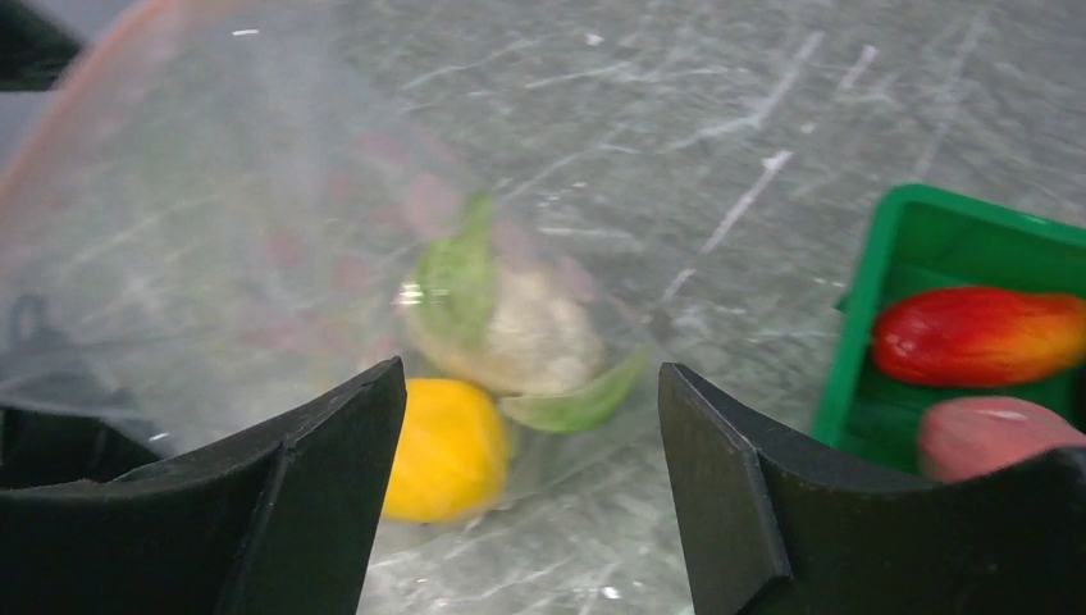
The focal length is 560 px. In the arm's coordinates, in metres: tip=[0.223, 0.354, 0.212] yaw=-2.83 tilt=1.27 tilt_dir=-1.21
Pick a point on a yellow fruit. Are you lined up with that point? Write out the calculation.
Yellow fruit: pixel (446, 481)
Going straight down, the gripper lands at: (599, 462)
Gap right in the image: about -0.067 m
Gap up in the image: about -0.016 m
Image right, in the arm's axes = (cos(yaw), sin(yaw)) = (cos(-2.83), sin(-2.83)) = (-0.952, -0.307)
Image up, in the arm's axes = (-sin(yaw), cos(yaw)) = (0.307, -0.952)
Move = gap right * image right + gap up * image up = -0.067 * (-0.952, -0.307) + (-0.016) * (0.307, -0.952) = (0.059, 0.036) m
Goal = tip + move = (0.223, 0.354) + (0.059, 0.036) = (0.282, 0.390) m
Distance to move = sqrt(0.059^2 + 0.036^2) = 0.069 m
Lined up (within 0.02 m)? 0.069 >= 0.02, so no
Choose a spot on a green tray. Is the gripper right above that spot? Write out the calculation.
Green tray: pixel (948, 240)
Going straight down, the gripper lands at: (599, 462)
Gap right in the image: about 0.204 m
Gap up in the image: about 0.113 m
Image right, in the arm's axes = (cos(yaw), sin(yaw)) = (cos(-2.83), sin(-2.83)) = (-0.952, -0.307)
Image up, in the arm's axes = (-sin(yaw), cos(yaw)) = (0.307, -0.952)
Move = gap right * image right + gap up * image up = 0.204 * (-0.952, -0.307) + 0.113 * (0.307, -0.952) = (-0.160, -0.170) m
Goal = tip + move = (0.223, 0.354) + (-0.160, -0.170) = (0.063, 0.184) m
Distance to move = sqrt((-0.160)^2 + (-0.170)^2) = 0.233 m
Lined up (within 0.02 m)? 0.233 >= 0.02, so no
